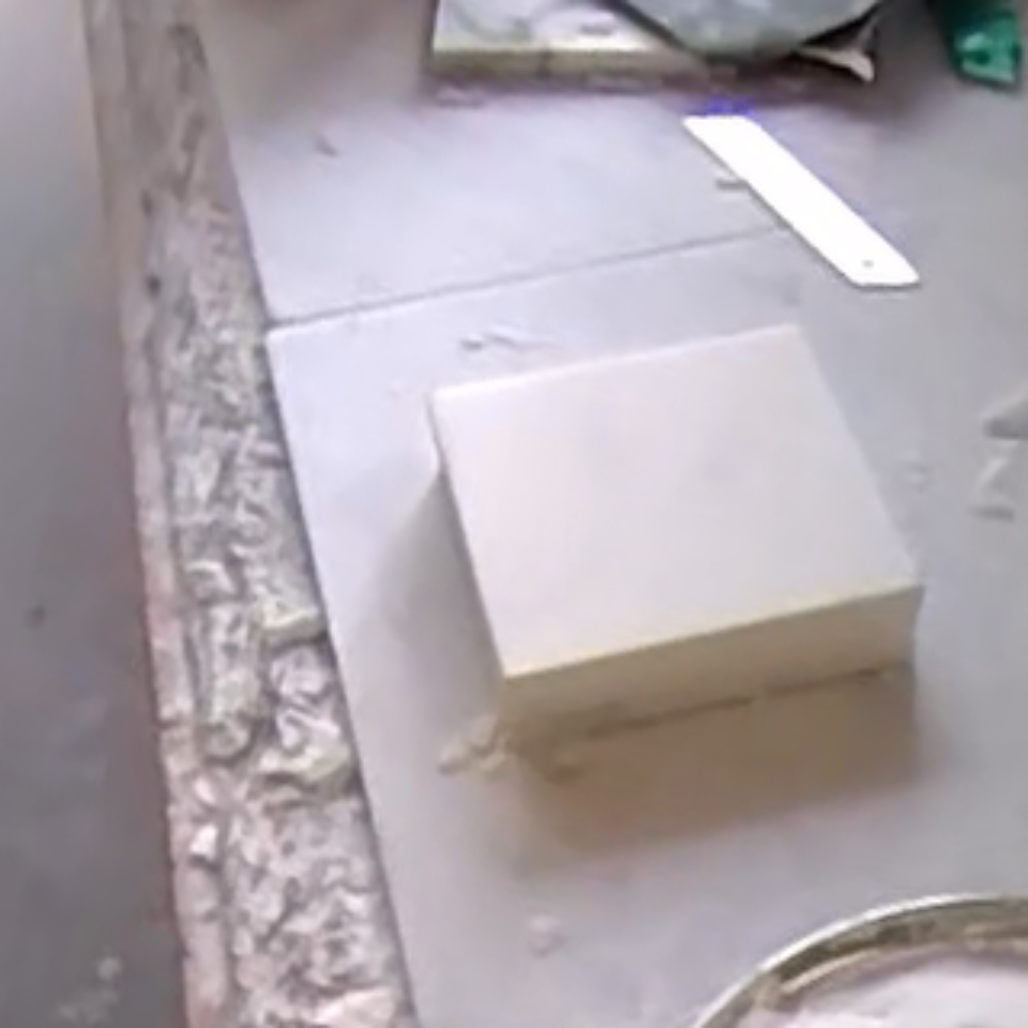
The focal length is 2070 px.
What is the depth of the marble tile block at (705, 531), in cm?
50.8
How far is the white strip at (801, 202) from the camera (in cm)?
65.3
